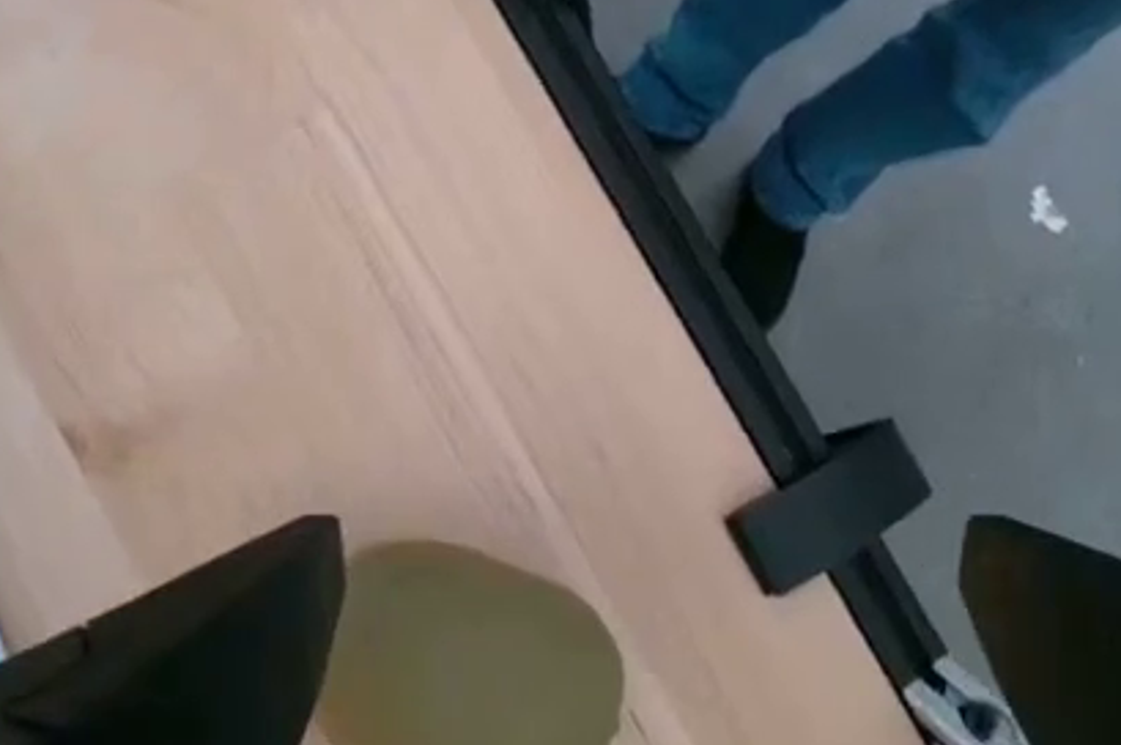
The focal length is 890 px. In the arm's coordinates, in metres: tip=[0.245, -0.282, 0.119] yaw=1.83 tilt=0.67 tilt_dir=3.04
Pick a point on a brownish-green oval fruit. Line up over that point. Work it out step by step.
Brownish-green oval fruit: pixel (472, 691)
Where the gripper would land: (531, 599)
Gap right in the picture: about -0.012 m
Gap up in the picture: about -0.018 m
Picture right, in the arm's axes = (cos(yaw), sin(yaw)) = (cos(1.83), sin(1.83)) = (-0.256, 0.967)
Picture up, in the arm's axes = (-sin(yaw), cos(yaw)) = (-0.967, -0.256)
Move = gap right * picture right + gap up * picture up = -0.012 * (-0.256, 0.967) + (-0.018) * (-0.967, -0.256) = (0.020, -0.007) m
Goal = tip + move = (0.245, -0.282) + (0.020, -0.007) = (0.265, -0.289) m
Distance to move = sqrt(0.020^2 + (-0.007)^2) = 0.021 m
Lined up to begin with (within 0.02 m)? 0.021 >= 0.02, so no
